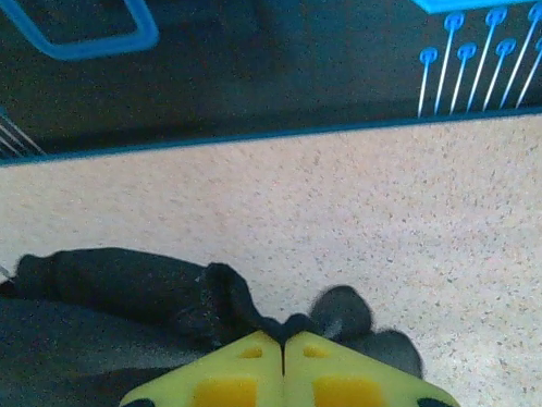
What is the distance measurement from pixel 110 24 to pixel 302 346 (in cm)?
40.6

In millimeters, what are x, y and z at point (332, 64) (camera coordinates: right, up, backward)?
(64, 144, -438)

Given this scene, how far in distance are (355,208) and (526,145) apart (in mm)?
197

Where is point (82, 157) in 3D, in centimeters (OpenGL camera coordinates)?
(-24.8, 6.1, -56.1)

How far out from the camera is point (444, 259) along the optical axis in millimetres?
412

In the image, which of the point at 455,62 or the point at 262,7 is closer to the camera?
the point at 262,7

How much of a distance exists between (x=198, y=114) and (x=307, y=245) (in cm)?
20.8

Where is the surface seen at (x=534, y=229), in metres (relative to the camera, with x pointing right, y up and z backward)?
(0.257, -0.025, -0.409)

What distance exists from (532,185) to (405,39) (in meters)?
0.198

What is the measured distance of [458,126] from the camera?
47.6cm

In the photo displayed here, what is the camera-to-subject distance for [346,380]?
7.2cm

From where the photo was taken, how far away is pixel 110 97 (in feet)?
1.611

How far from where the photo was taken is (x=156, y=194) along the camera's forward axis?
0.512 meters

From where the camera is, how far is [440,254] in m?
0.415

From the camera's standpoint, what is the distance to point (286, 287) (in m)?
0.430

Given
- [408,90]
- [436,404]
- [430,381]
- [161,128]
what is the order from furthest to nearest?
1. [161,128]
2. [408,90]
3. [430,381]
4. [436,404]

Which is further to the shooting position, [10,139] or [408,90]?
[10,139]

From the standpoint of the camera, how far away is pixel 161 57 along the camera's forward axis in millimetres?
435

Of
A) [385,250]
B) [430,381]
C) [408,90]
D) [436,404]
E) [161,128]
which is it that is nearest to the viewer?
[436,404]

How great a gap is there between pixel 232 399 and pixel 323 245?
0.374 m

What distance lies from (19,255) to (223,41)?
13.70 inches

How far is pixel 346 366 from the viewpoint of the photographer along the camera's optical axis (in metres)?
0.074

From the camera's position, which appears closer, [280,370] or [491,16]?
[280,370]
